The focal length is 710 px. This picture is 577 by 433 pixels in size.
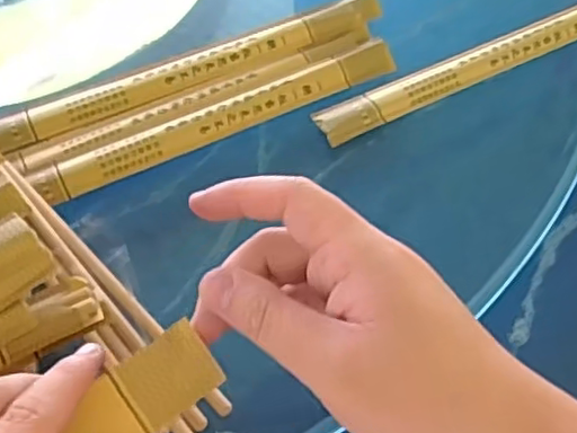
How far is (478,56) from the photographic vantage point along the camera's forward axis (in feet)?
1.534

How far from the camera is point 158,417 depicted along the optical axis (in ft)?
0.913

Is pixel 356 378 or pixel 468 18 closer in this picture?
pixel 356 378

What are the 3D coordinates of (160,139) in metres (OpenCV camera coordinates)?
(-0.078, -0.047, 0.434)

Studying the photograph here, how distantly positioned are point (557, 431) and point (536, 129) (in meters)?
0.248

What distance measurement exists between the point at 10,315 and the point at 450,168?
0.271 meters

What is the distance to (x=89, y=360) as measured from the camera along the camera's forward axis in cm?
28.2

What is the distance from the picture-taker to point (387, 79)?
46.8 cm

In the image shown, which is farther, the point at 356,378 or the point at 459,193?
the point at 459,193

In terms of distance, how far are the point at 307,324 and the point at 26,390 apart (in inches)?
4.24

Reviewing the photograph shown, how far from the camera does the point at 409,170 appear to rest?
0.454 m

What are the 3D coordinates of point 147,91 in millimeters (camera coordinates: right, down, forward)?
(-90, -79, 454)

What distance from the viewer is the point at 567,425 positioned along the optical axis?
24.5 centimetres

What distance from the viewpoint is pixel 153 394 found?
0.280m

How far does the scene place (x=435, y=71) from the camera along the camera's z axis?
462 mm

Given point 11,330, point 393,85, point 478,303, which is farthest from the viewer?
point 393,85

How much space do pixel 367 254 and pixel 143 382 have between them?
10.4 cm

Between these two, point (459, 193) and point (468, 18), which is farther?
point (468, 18)

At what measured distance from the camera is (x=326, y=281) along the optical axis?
26.4cm

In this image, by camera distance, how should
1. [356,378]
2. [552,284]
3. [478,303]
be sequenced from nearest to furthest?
1. [356,378]
2. [478,303]
3. [552,284]

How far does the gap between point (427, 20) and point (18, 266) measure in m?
0.368

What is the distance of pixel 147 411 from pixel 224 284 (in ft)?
0.196

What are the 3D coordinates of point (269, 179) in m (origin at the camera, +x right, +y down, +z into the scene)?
(-0.007, -0.014, 0.272)
